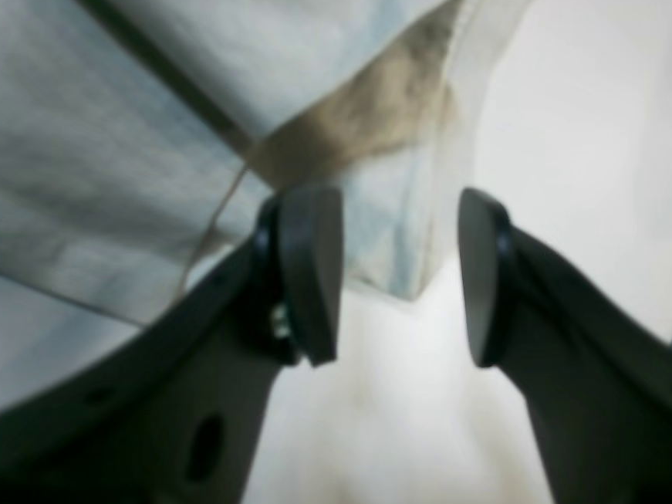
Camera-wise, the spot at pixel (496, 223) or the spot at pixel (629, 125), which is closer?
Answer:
spot at pixel (496, 223)
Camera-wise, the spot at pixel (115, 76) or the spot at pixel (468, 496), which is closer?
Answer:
spot at pixel (115, 76)
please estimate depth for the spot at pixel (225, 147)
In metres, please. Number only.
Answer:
0.142
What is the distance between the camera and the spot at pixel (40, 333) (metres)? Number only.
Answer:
0.143
